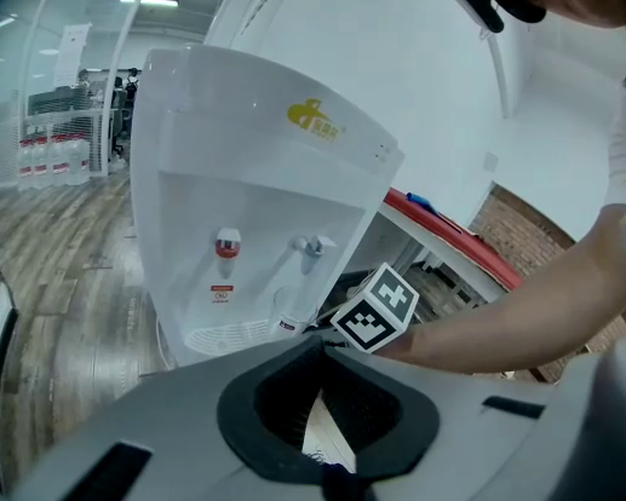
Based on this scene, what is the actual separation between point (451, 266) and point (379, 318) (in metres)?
0.364

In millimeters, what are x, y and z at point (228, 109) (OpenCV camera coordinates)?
(-65, -109, 115)

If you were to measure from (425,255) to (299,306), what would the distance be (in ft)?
7.293

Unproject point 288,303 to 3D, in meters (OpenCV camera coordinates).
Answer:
(-0.050, 0.108, 0.366)

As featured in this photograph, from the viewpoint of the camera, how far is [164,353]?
0.537 meters

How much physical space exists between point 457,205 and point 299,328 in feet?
6.973

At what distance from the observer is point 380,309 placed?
17.5cm

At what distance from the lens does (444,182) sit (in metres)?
1.216

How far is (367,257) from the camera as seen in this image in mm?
1319

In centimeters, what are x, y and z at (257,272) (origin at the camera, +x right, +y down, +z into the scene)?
(-8.7, 3.5, 27.8)

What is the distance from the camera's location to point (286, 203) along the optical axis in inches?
8.10

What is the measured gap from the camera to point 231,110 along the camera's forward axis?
0.383ft

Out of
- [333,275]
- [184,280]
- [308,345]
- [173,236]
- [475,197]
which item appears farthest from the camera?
[475,197]

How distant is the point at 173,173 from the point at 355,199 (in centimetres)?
19.8

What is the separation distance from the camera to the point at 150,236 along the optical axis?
14.9 cm

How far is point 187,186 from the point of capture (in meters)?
0.143

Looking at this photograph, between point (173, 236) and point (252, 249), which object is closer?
point (173, 236)

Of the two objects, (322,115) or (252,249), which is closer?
(322,115)

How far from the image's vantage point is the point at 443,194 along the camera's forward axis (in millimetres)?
1321

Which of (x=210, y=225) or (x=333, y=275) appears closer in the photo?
(x=210, y=225)

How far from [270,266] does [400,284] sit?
0.189 meters

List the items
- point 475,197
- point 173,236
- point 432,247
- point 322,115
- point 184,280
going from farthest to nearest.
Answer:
1. point 475,197
2. point 432,247
3. point 184,280
4. point 173,236
5. point 322,115

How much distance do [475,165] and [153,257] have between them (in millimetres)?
2271
